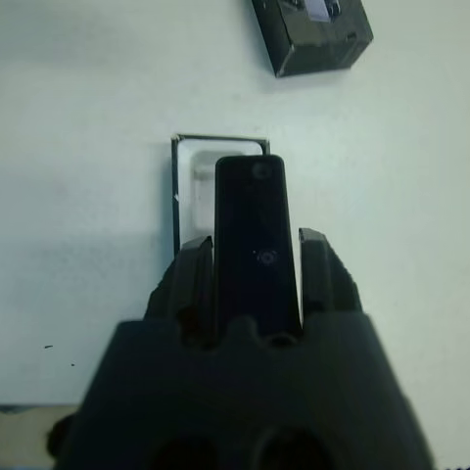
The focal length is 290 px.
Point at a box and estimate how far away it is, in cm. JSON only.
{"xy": [309, 34], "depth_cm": 16.2}
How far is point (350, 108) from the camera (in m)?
0.19
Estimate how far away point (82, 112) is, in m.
0.16
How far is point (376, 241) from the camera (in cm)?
18.9
